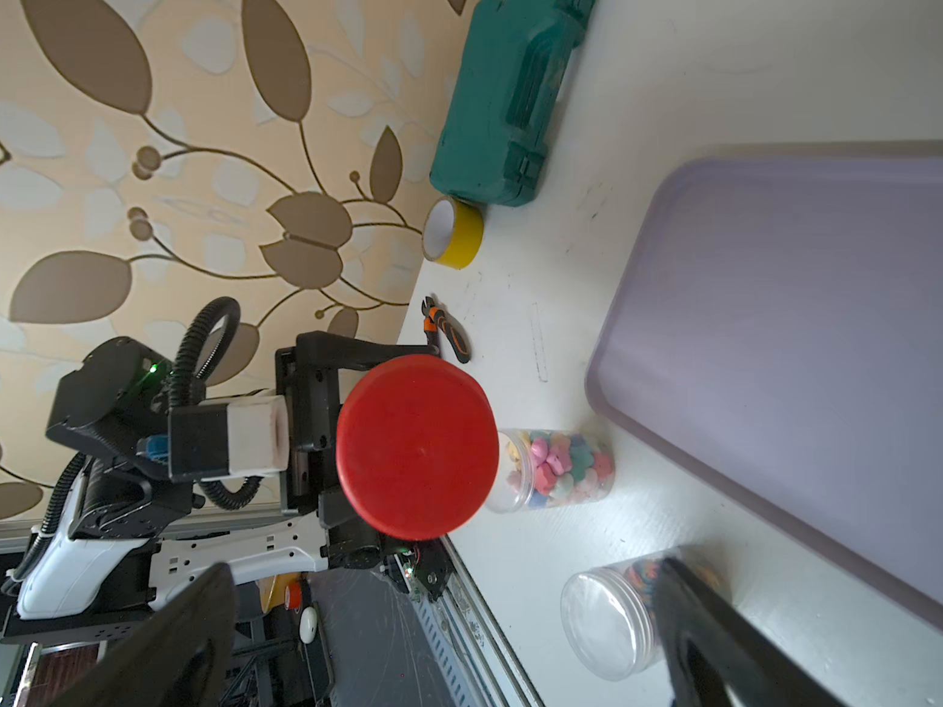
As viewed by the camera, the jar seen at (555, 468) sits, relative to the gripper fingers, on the right.
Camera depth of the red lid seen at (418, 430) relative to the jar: closer.
